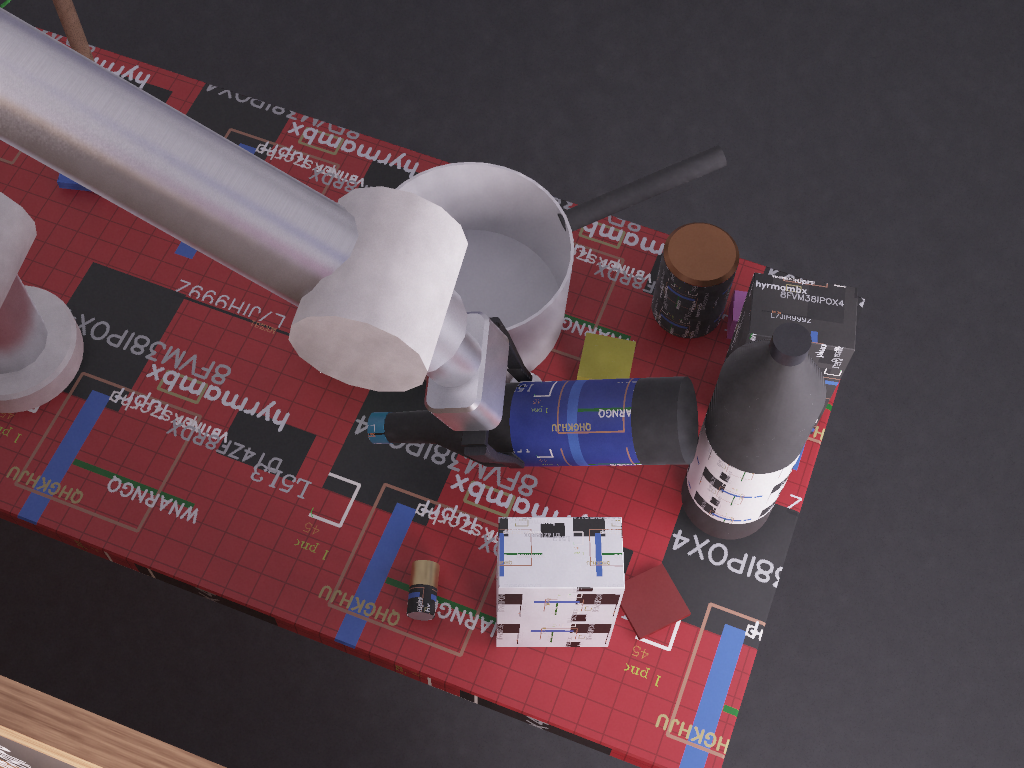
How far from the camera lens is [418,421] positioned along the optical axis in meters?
1.246

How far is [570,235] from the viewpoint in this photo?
1.317m

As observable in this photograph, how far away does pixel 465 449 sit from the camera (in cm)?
111.8

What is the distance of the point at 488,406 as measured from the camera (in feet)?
3.545

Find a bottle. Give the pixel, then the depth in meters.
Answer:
(753, 433), 1.098 meters

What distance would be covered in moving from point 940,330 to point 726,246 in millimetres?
912

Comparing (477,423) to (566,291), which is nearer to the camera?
(477,423)

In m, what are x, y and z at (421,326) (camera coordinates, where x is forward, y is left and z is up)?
(0.919, 0.061, 0.039)

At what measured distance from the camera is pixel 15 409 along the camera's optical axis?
4.375 ft

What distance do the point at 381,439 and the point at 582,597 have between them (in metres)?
0.261

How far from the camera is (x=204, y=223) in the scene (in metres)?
0.908

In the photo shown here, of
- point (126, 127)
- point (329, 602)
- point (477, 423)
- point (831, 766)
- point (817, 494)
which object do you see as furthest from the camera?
point (817, 494)

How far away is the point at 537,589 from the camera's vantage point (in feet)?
3.615

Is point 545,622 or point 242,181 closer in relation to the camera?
point 242,181

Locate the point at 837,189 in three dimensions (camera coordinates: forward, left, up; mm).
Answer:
(2229, -534, 319)

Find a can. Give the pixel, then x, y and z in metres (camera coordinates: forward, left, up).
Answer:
[694,279], at (1.303, -0.175, 0.100)

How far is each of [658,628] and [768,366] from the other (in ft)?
1.016

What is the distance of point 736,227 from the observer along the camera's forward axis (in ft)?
7.184

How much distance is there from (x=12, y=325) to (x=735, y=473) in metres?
0.678
